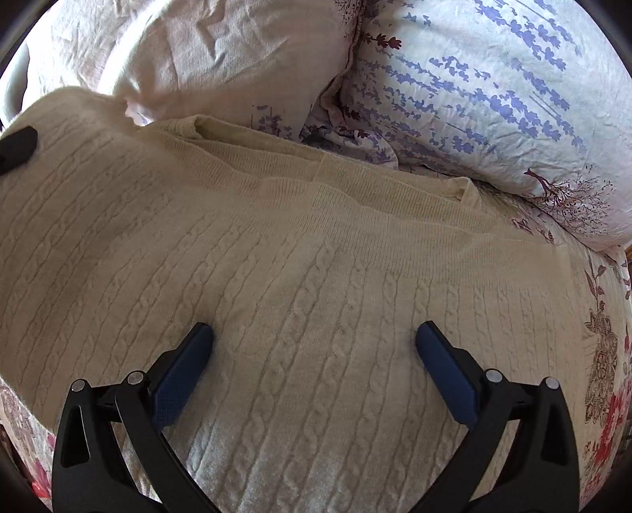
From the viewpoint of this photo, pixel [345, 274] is 4.6 inches away.
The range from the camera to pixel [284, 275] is 4.5 inches.
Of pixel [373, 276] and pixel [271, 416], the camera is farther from pixel [373, 276].
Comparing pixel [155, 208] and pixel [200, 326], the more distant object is pixel [155, 208].
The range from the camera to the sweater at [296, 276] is 4.4 inches.
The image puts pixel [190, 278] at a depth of 4.3 inches.
